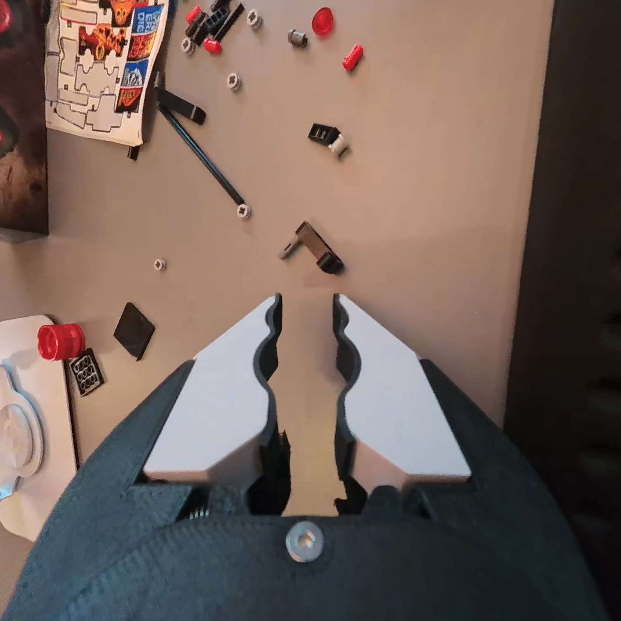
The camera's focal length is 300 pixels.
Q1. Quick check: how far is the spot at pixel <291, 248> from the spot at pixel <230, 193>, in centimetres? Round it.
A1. Just about 5 centimetres.

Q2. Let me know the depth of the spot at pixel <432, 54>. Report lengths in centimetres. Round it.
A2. Roughly 14 centimetres from the viewpoint.

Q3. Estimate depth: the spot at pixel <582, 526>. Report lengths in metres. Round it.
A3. Around 0.10 metres.

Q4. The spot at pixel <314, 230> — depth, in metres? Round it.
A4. Its depth is about 0.16 metres.

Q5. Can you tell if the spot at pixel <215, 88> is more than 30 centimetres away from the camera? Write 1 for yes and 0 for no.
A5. 0

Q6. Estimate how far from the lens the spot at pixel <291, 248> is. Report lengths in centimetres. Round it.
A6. The spot at pixel <291, 248> sits about 17 centimetres away.

